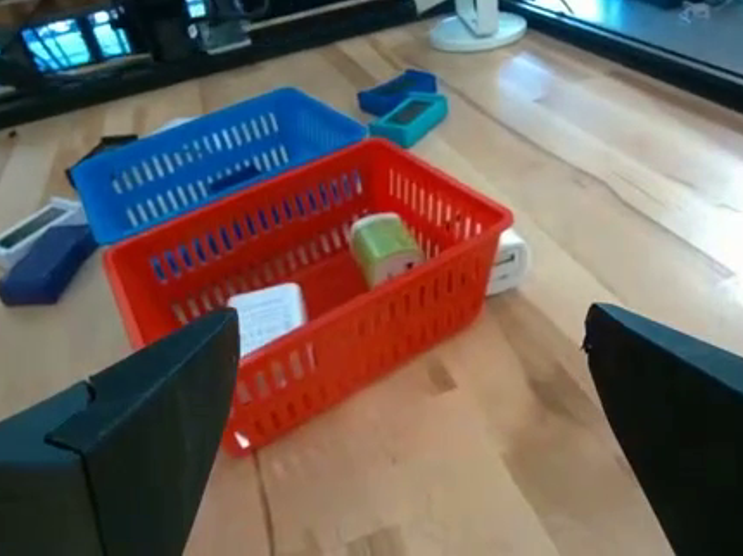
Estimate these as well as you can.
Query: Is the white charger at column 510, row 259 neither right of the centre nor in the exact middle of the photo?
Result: No
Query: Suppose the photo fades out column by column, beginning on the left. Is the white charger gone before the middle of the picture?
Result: No
